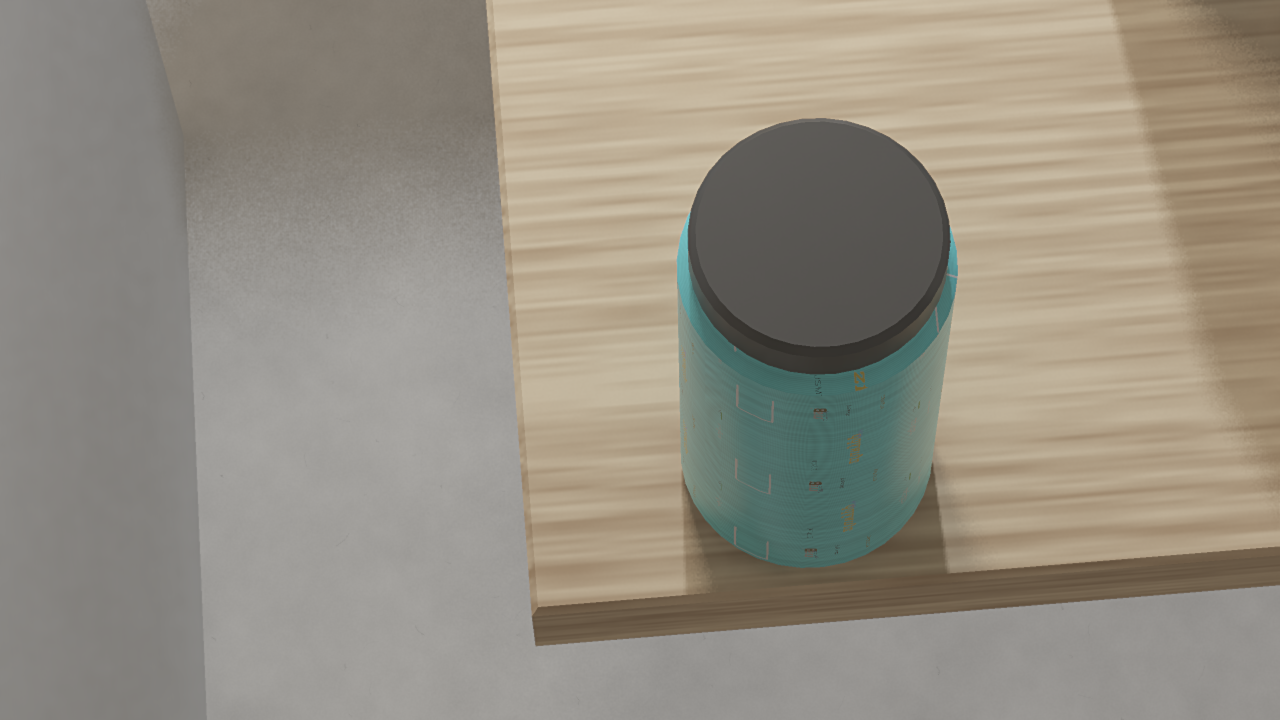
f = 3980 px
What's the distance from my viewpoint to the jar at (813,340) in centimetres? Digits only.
97.6
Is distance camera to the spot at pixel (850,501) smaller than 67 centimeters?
No
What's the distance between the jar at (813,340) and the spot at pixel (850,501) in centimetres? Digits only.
9.9
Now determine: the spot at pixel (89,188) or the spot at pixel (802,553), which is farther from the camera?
spot at pixel (89,188)
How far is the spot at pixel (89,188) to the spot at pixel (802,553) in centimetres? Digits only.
59.1
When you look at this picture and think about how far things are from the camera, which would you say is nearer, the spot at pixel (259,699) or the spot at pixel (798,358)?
spot at pixel (798,358)
